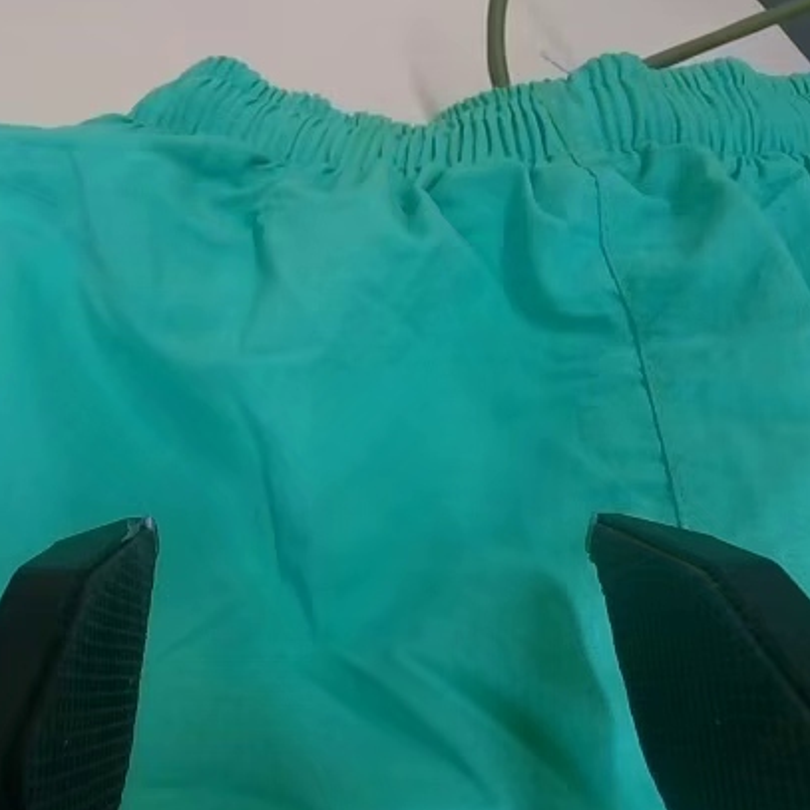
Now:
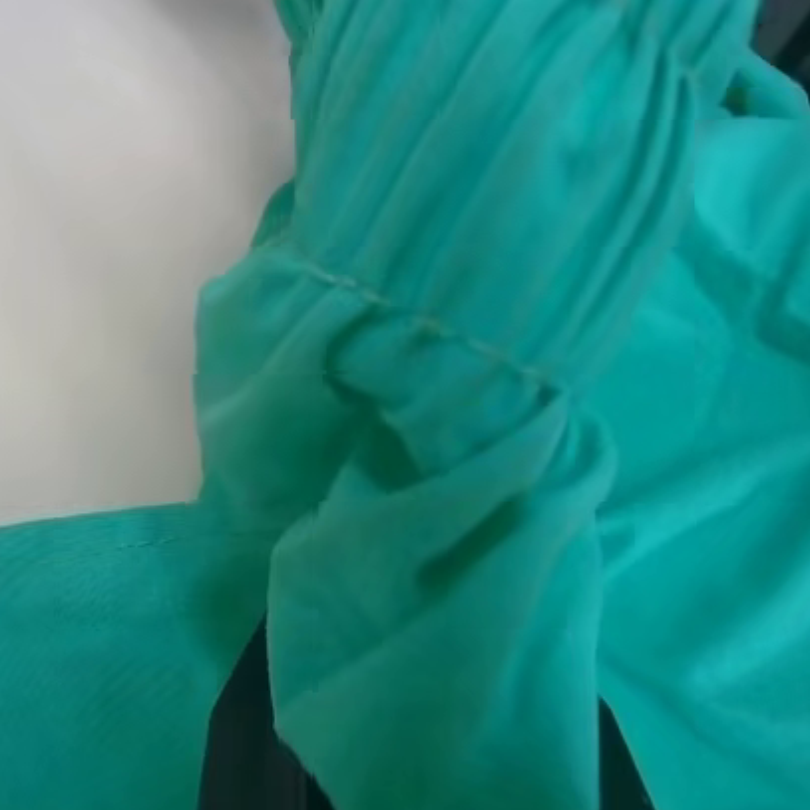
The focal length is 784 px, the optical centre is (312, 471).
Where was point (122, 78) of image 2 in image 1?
[398, 38]
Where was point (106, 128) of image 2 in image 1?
[368, 70]
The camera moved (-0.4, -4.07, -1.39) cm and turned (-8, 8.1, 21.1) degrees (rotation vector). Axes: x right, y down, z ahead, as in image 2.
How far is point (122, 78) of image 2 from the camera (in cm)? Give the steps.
Match in image 1: (398, 38)
Lens distortion: small
Without the rotation = (398, 38) rotated by (8, -8.1, -21.1) degrees = (92, -102)
Parallax in y = -102 - 78 = -180 px
Pixels from centre = -102 - 471 = -573 px
Depth = (focal length * move down - pixels from centre * move ahead) / parallax = (784 * (-4.07) - (-573) * (-1.39)) / (-180) = (-3190.88 - 796.47) / (-180) = -3987.35 / (-180) = 22.2 cm
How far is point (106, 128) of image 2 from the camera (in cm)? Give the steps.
Match in image 1: (368, 70)
Lens distortion: small
Without the rotation = (368, 70) rotated by (8, -8.1, -21.1) degrees = (74, -56)
Parallax in y = -56 - 128 = -184 px
Pixels from centre = -56 - 471 = -527 px
Depth = (focal length * move down - pixels from centre * move ahead) / parallax = (784 * (-4.07) - (-527) * (-1.39)) / (-184) = (-3190.88 - 732.53) / (-184) = -3923.41 / (-184) = 21.3 cm
